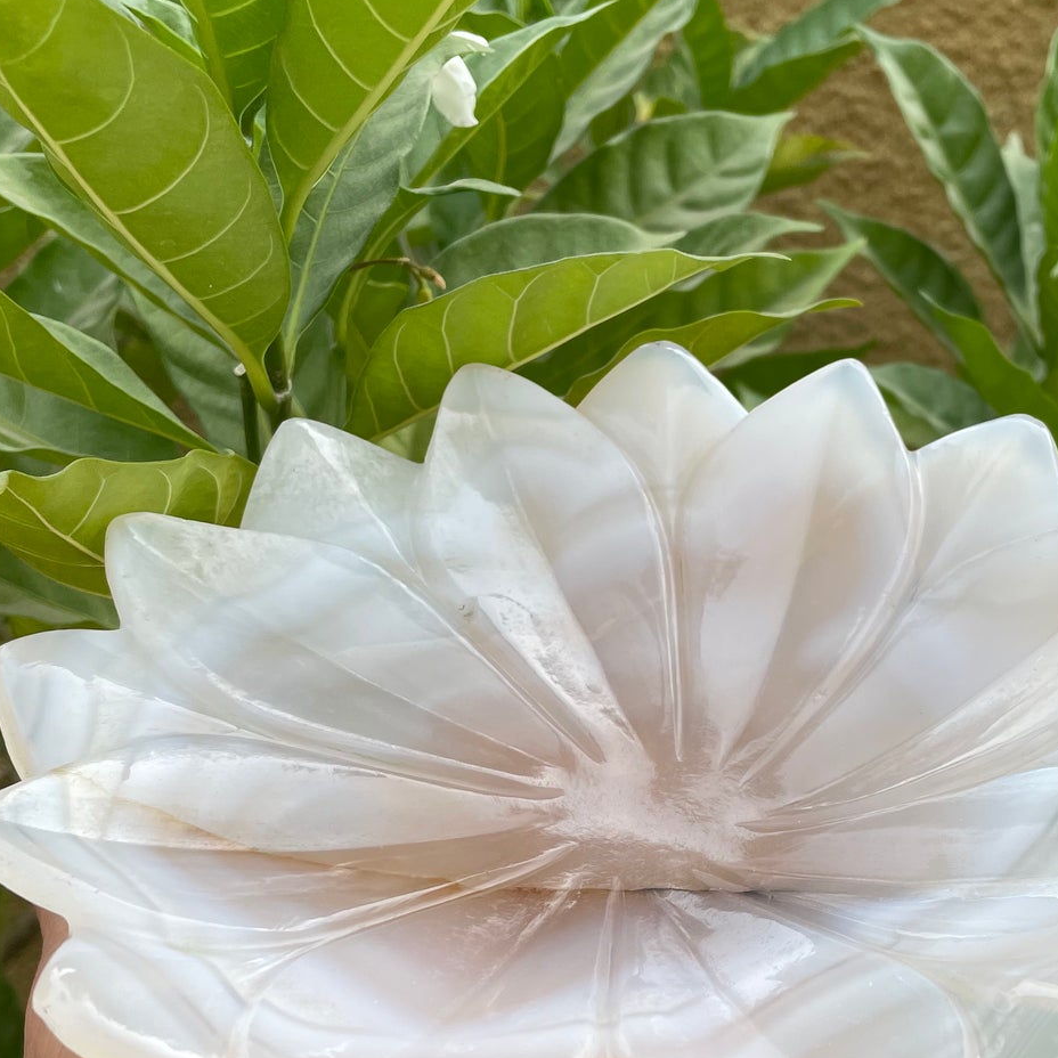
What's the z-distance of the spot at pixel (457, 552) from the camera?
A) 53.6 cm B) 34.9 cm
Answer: B) 34.9 cm
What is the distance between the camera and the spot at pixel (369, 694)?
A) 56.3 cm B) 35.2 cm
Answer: B) 35.2 cm
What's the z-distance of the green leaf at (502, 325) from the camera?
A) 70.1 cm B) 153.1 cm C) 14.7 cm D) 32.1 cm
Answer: D) 32.1 cm
